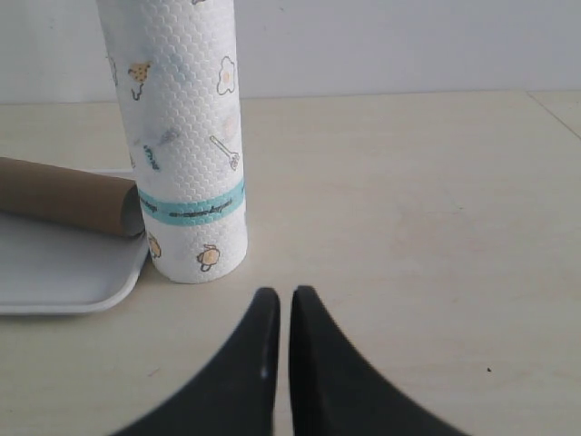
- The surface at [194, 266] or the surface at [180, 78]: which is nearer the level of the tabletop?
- the surface at [194, 266]
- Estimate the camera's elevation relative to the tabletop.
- 0.267m
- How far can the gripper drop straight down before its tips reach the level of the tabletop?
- 0.173m
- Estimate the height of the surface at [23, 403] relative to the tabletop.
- 0.000m
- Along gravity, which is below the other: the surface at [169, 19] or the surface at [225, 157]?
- the surface at [225, 157]
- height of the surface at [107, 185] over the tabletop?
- 0.052m
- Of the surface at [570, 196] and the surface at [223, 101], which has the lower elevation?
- the surface at [570, 196]
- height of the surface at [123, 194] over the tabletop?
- 0.050m
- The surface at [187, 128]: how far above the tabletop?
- 0.139m
